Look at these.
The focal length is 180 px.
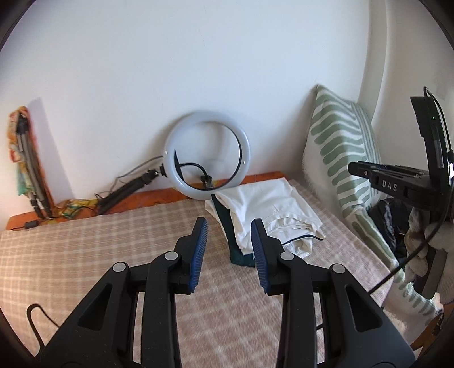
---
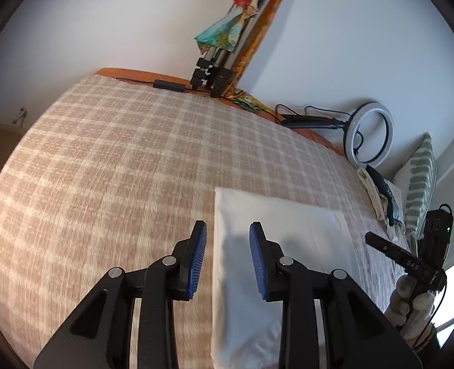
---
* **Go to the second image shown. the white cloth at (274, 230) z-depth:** 21.6 centimetres
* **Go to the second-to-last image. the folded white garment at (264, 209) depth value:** 40.4 centimetres
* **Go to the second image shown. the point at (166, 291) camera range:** 6.3 centimetres
